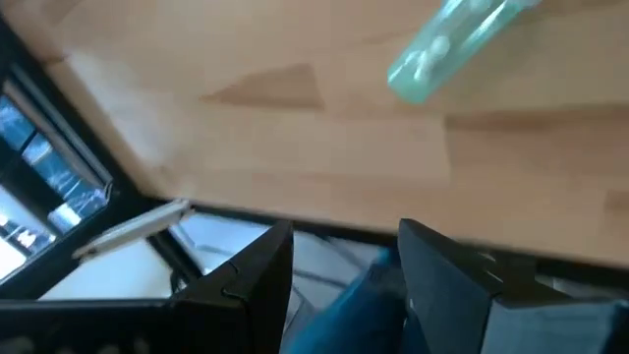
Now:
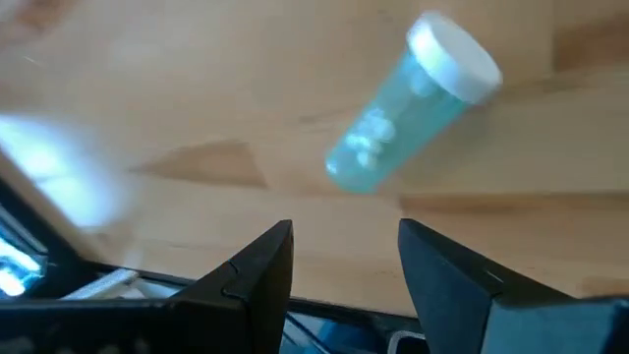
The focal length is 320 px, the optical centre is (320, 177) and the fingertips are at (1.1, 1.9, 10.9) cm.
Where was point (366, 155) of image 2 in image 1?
[421, 72]
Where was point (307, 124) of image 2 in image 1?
[369, 43]
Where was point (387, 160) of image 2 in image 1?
[439, 75]
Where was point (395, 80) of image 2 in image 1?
out of view
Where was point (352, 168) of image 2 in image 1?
[408, 85]
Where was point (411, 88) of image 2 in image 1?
[470, 3]
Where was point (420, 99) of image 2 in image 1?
[476, 13]
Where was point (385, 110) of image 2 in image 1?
[442, 26]
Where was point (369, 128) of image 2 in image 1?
[426, 44]
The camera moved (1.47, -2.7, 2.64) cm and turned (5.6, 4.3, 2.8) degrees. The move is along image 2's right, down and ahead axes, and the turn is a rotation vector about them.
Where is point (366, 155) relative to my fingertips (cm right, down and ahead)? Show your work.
Same point in image 1: (421, 72)
Lens distortion: small
With the camera's turn undone = (421, 72) rotated by (-5.6, -4.3, -2.8) degrees = (389, 103)
Parallax in y = 103 - 155 = -52 px
Pixels from centre = 103 - 177 = -74 px
Depth = (focal length * move down - pixels from centre * move ahead) / parallax = (320 * (-2.7) - (-74) * 2.64) / (-52) = (-864 - (-195.36)) / (-52) = -668.64 / (-52) = 12.9 cm
Right of the camera = (x - centre x) * depth / focal length = (366 - 320) * 12.9 / 320 = 1.9 cm
Down from the camera = (y - centre y) * depth / focal length = (155 - 177) * 12.9 / 320 = -0.9 cm
Offset = (right, down, depth) - fingertips = (1.9, -0.9, 12.9) - (1.1, 1.9, 10.9) = (0.8, -2.8, 2.0) cm
Between the fingers? no
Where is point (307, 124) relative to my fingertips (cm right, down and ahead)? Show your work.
Same point in image 1: (369, 43)
Lens distortion: small
With the camera's turn undone = (369, 43) rotated by (-5.6, -4.3, -2.8) degrees = (338, 78)
Parallax in y = 78 - 124 = -46 px
Pixels from centre = 78 - 177 = -99 px
Depth = (focal length * move down - pixels from centre * move ahead) / parallax = (320 * (-2.7) - (-99) * 2.64) / (-46) = (-864 - (-261.36)) / (-46) = -602.64 / (-46) = 13.1 cm
Right of the camera = (x - centre x) * depth / focal length = (307 - 320) * 13.1 / 320 = -0.5 cm
Down from the camera = (y - centre y) * depth / focal length = (124 - 177) * 13.1 / 320 = -2.2 cm
Offset = (right, down, depth) - fingertips = (-0.5, -2.2, 13.1) - (1.1, 1.9, 10.9) = (-1.6, -4.1, 2.2) cm
Between the fingers? no
